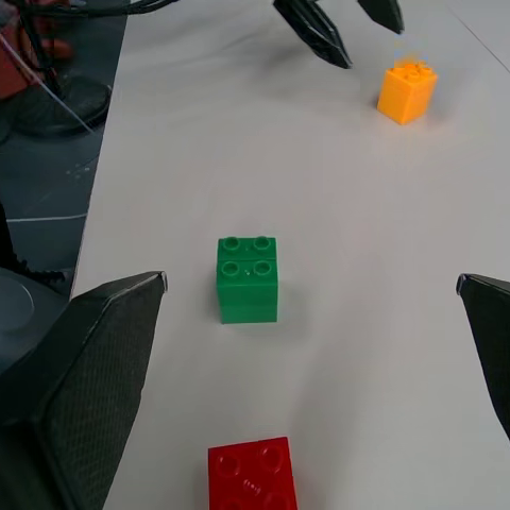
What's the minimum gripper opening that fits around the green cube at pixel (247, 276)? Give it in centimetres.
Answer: Roughly 2.9cm.
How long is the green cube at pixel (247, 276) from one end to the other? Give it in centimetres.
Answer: Around 4.4cm long.
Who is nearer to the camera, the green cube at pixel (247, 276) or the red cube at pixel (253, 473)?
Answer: The closer one is the red cube.
